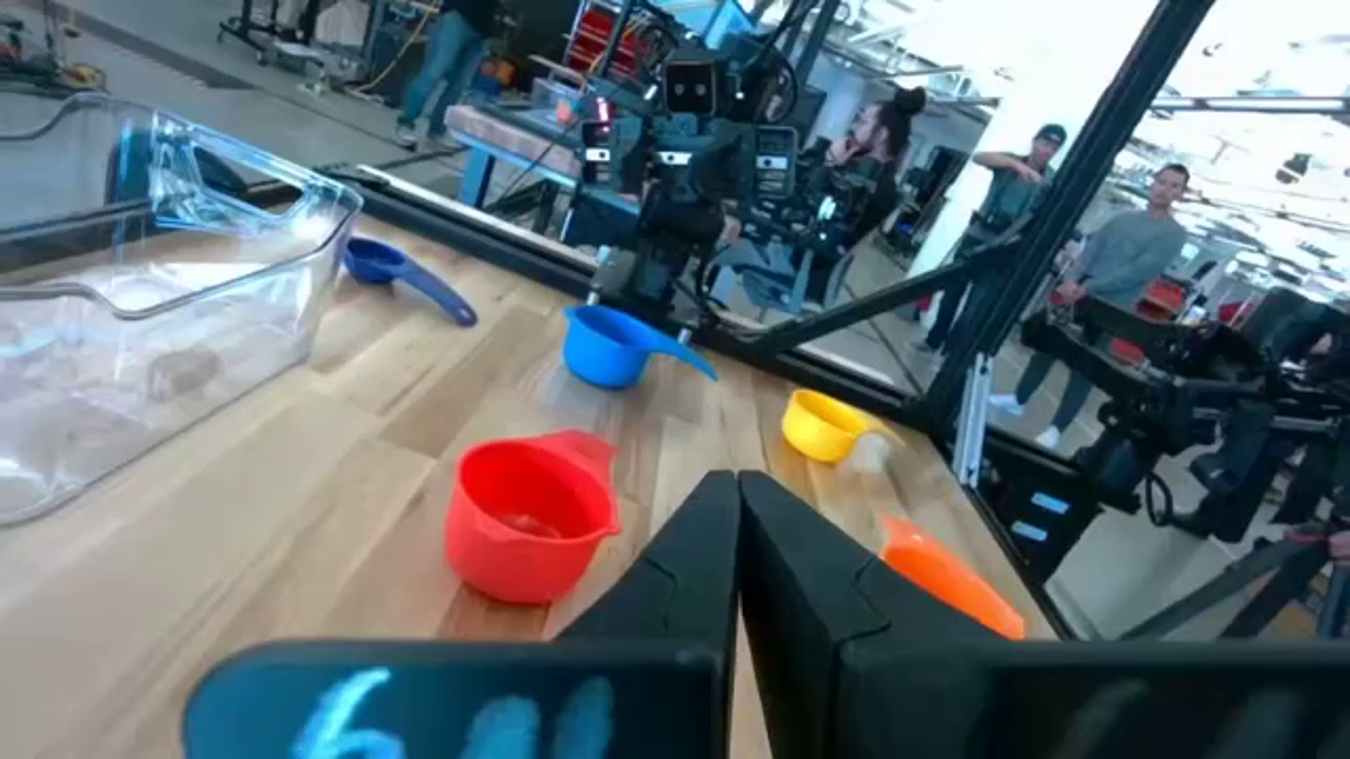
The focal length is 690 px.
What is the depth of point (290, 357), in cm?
42.9
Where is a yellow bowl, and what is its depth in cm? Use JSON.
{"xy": [827, 424], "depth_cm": 59.4}
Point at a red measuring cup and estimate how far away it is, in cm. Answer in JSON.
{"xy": [532, 517], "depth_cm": 36.3}
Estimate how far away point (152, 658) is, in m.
0.240
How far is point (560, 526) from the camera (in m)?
0.361
